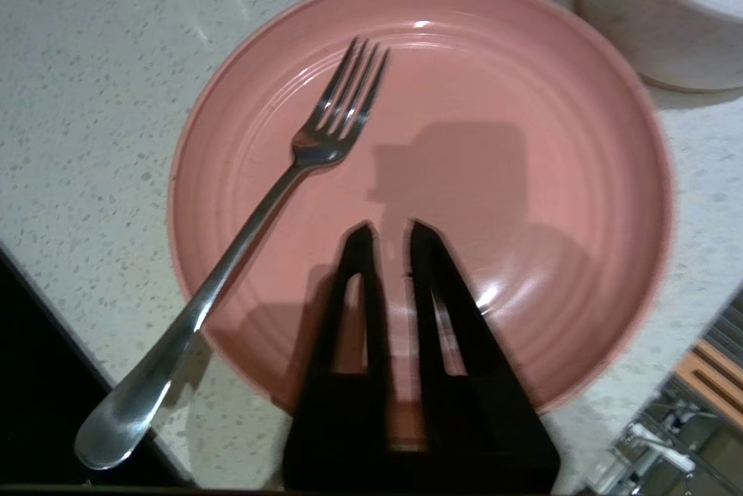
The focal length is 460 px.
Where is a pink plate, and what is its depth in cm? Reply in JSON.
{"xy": [493, 140], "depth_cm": 19.3}
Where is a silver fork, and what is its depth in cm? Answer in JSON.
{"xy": [258, 222], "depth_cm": 19.6}
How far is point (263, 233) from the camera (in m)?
0.199
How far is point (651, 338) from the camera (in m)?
0.179
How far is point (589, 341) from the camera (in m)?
0.165
